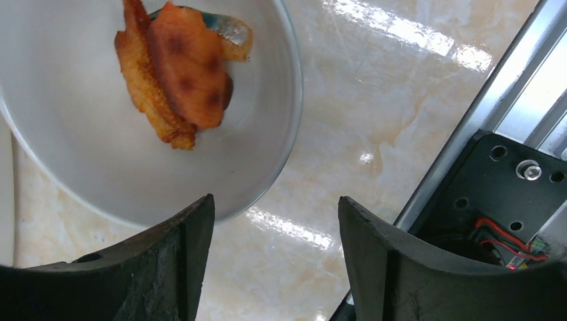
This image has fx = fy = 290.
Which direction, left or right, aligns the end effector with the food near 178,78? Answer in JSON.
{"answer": "left"}
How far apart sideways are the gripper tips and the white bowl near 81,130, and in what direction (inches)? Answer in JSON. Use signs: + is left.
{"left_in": 4.6}
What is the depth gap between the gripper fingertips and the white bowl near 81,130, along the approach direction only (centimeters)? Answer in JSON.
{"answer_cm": 4.7}
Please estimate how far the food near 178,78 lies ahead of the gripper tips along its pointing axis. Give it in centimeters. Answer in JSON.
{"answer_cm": 5.5}
